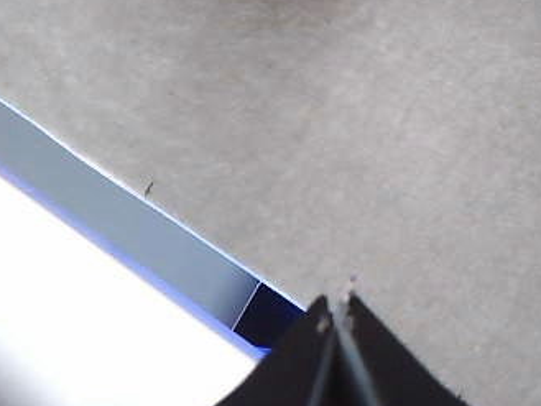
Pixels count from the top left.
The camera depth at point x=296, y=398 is 0.093 metres.
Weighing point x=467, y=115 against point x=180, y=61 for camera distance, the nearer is point x=467, y=115.
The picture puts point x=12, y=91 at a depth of 0.510 metres.
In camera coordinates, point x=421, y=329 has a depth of 0.372 metres.
